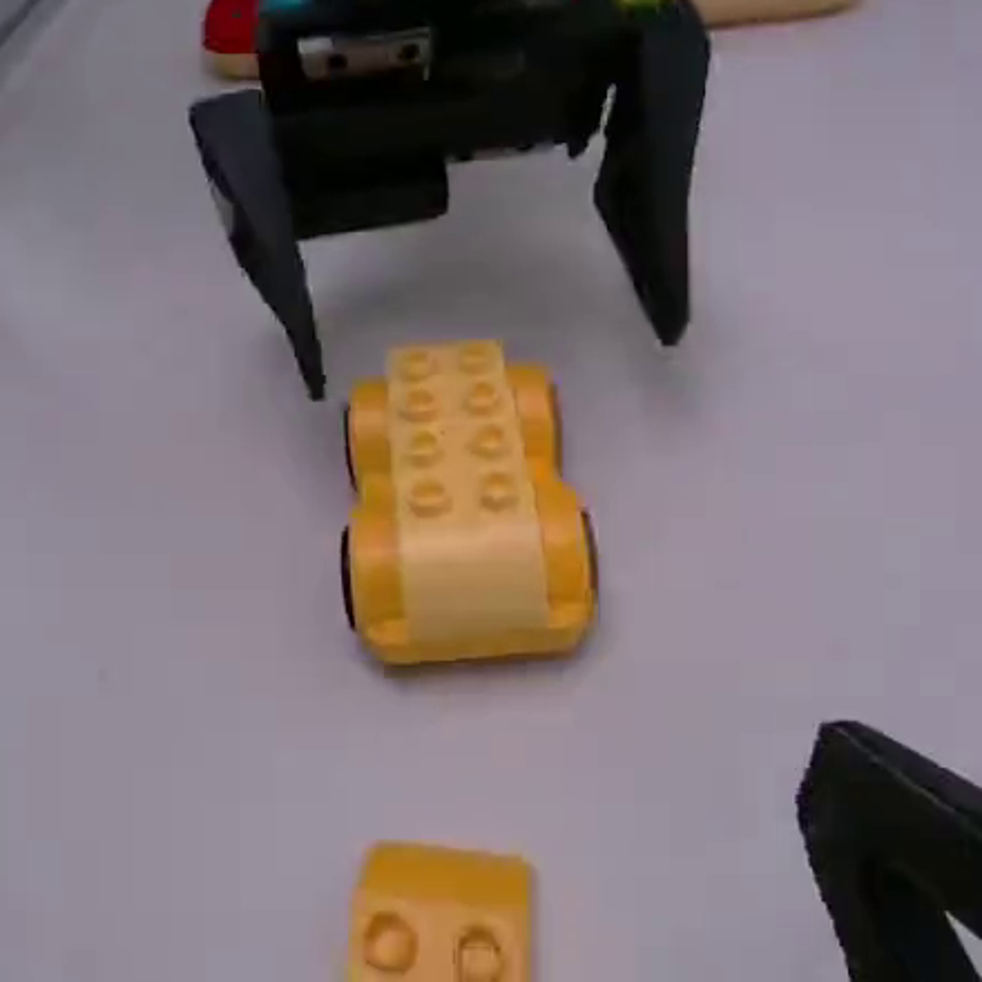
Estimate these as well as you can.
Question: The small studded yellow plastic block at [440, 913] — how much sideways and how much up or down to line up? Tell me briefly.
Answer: The move is 0.9 cm right and 7.0 cm down.

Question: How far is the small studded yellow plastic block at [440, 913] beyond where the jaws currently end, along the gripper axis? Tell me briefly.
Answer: 3.5 cm along the approach axis.

